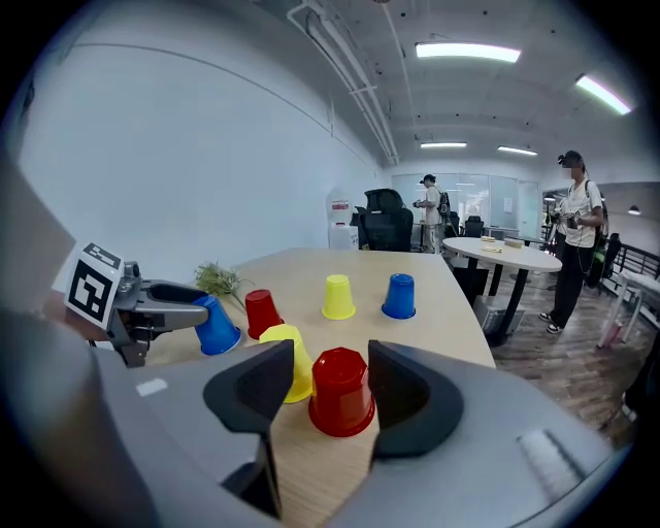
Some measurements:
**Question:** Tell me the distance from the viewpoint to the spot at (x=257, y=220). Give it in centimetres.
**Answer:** 101.5 cm

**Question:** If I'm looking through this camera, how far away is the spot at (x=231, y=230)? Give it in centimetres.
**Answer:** 85.2 cm

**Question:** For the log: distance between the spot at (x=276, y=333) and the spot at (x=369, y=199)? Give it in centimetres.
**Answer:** 124.7 cm

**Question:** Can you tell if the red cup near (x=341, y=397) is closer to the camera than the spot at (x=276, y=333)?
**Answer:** yes

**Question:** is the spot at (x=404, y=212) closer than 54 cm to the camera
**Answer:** no

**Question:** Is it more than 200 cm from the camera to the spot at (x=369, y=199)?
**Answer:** no

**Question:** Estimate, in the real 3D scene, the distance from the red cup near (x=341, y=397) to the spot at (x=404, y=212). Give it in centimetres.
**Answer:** 115.4 cm

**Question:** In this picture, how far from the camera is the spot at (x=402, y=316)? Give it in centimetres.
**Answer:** 28.4 cm

